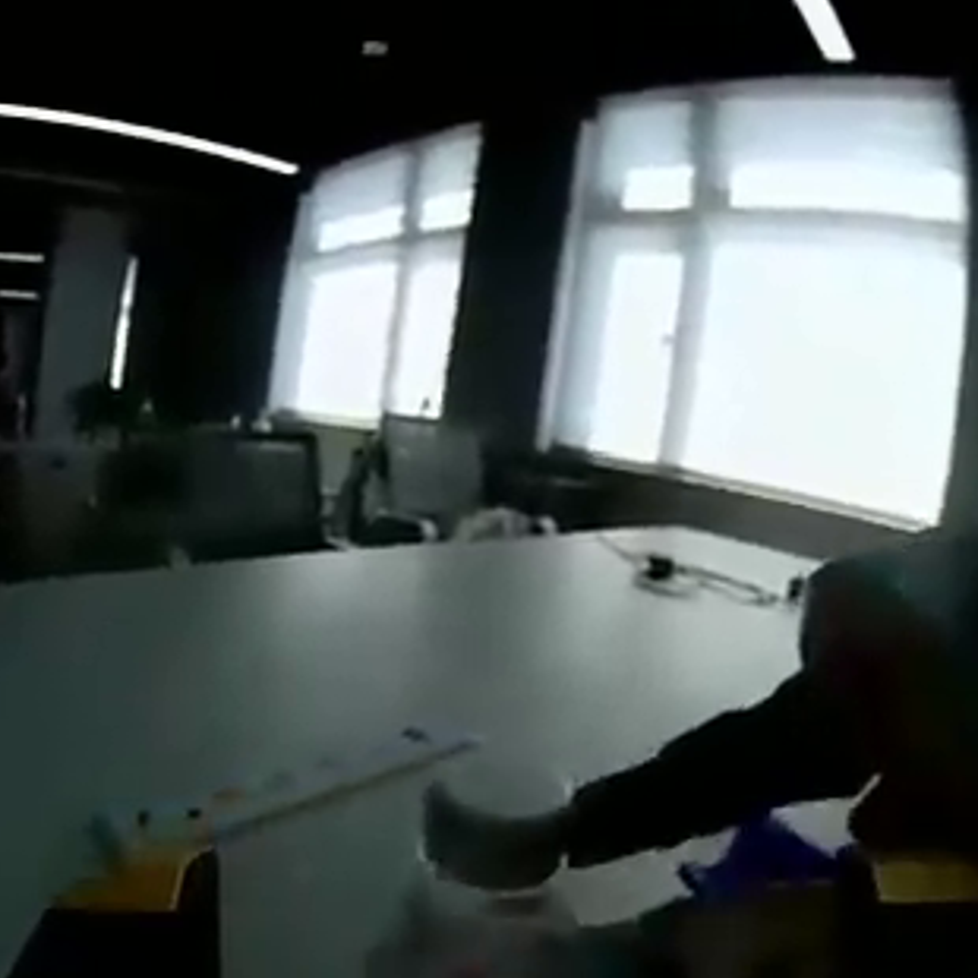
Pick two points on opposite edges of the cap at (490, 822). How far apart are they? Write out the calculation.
Physical size ≈ 2.9 cm
Endpoints: (424, 816), (562, 830)
Size in pixels = √((562 − 424)² + (830 − 816)²) = 139 px
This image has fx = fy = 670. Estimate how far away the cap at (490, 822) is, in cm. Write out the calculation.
Depth = focal length × physical size ÷ size in pixels = 670 × 2.9 ÷ 139 = 14.0 cm
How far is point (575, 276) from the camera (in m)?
2.836
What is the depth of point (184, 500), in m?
1.880
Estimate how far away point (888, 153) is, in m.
1.852
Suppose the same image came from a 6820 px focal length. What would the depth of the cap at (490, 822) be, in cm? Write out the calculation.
Depth = focal length × physical size ÷ size in pixels = 6820 × 2.9 ÷ 139 = 142.3 cm
